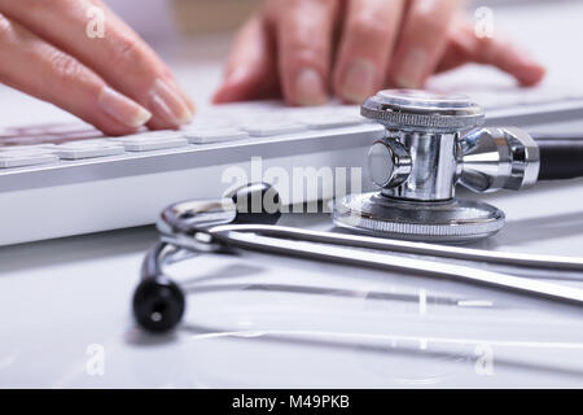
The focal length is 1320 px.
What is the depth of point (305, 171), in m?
0.384
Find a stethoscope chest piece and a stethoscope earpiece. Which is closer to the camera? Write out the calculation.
Stethoscope chest piece: at (434, 170), depth ≈ 36.2 cm
Stethoscope earpiece: at (158, 304), depth ≈ 29.4 cm
Comparison: 29.4 < 36.2
Answer: stethoscope earpiece
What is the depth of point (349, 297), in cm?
32.3
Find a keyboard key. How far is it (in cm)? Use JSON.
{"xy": [149, 143], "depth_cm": 36.8}
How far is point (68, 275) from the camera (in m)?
0.340
